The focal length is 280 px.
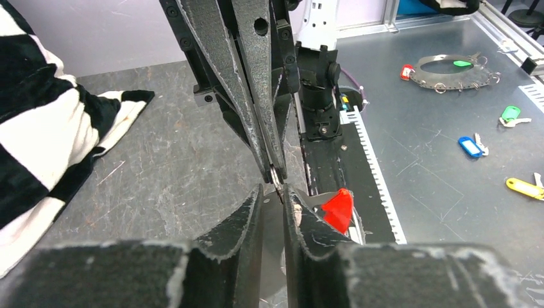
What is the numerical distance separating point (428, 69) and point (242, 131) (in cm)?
61.7

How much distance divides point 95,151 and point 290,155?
1.358ft

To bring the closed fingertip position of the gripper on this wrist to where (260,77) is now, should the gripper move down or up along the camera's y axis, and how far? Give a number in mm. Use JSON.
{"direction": "up", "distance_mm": 59}

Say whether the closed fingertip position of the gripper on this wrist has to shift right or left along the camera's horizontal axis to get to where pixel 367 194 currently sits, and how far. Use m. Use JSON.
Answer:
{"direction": "right", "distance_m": 0.155}

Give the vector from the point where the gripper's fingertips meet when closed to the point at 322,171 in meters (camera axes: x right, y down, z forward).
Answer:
(0.086, 0.012, 0.357)

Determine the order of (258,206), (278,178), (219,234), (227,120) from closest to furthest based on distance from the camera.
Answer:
(219,234) < (258,206) < (278,178) < (227,120)

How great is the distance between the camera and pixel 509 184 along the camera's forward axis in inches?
17.44

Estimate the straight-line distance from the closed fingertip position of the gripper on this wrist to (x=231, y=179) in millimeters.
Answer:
378

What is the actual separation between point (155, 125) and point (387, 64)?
22.34 inches

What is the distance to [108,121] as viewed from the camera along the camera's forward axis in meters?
0.621

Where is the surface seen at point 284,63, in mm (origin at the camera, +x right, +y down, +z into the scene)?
(5, -62, 188)

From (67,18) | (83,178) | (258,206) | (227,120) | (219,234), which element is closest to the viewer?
(219,234)

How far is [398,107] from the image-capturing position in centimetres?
57.9

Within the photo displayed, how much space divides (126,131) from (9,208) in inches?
9.54

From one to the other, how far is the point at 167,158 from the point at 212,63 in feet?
1.533

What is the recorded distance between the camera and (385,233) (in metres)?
0.421

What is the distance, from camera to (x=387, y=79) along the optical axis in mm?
637

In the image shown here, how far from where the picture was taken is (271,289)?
0.395m

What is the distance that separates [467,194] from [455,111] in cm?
19.3

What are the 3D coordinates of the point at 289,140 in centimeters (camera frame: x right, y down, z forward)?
(2.7, -2.8, 56.0)

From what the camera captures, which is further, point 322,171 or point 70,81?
point 70,81

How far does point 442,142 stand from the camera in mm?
512

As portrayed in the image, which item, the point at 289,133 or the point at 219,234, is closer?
the point at 219,234

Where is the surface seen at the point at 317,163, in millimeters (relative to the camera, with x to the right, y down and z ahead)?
(77, 17, 517)

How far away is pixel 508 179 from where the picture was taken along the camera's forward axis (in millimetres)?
452

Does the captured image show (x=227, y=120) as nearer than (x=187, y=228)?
Yes

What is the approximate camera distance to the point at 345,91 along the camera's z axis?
2.044 feet
